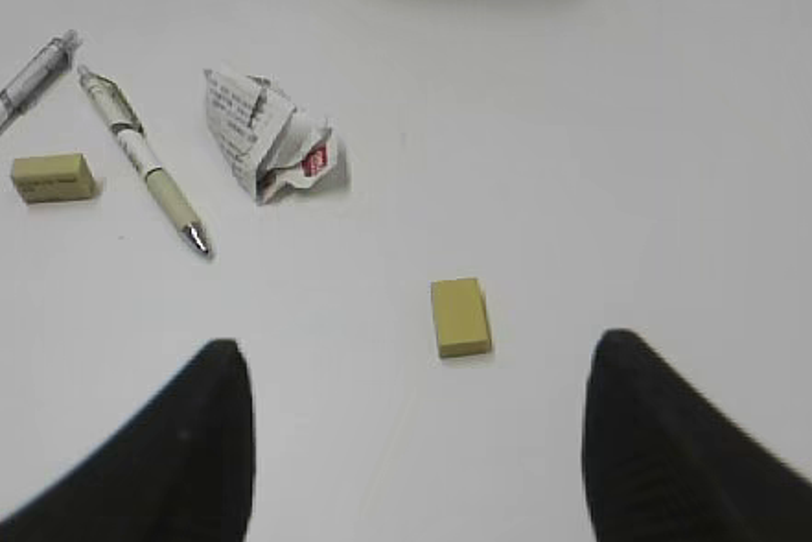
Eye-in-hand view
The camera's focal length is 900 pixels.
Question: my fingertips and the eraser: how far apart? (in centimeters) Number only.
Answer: 25.6

